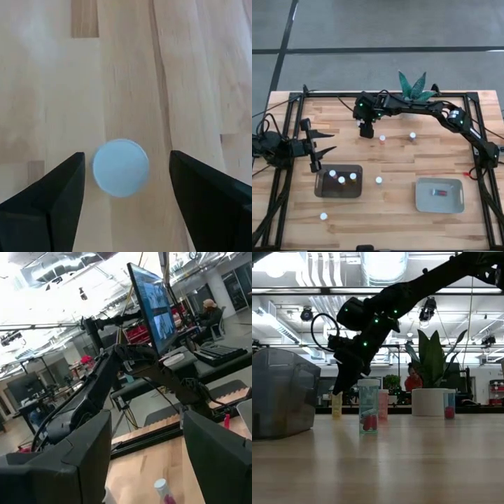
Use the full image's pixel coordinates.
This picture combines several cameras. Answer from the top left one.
* **measured depth of the white cap located at (120, 168):** 102 millimeters
